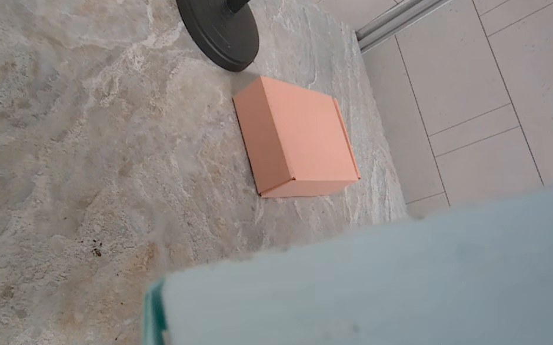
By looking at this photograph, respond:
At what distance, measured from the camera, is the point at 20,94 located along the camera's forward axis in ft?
0.75

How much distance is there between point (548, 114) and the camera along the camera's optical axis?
0.71 metres

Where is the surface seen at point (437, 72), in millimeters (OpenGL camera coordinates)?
(272, 161, -808)

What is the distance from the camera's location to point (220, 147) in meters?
0.38

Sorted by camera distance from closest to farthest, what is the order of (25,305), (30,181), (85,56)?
(25,305)
(30,181)
(85,56)

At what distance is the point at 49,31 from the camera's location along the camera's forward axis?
0.863ft

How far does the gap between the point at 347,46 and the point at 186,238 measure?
55.5 centimetres

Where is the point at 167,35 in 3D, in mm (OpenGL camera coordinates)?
(-106, 121, -371)

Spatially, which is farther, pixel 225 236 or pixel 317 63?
pixel 317 63

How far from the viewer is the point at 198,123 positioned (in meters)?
0.36

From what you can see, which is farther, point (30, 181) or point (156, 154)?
point (156, 154)

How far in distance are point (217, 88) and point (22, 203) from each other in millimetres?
239

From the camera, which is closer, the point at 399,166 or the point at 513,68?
the point at 513,68

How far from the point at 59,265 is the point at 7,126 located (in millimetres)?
87

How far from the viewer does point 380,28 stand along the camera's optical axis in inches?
33.61

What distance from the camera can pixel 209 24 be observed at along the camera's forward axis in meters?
0.41

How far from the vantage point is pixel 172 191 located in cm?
31.1

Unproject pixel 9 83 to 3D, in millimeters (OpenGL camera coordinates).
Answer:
(-171, 54, -226)

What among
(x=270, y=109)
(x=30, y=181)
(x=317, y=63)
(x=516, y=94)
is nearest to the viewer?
(x=30, y=181)

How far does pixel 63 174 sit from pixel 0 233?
55 mm

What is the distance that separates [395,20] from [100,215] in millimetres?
737

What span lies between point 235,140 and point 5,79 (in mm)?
221

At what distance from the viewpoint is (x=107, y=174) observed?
26.4cm
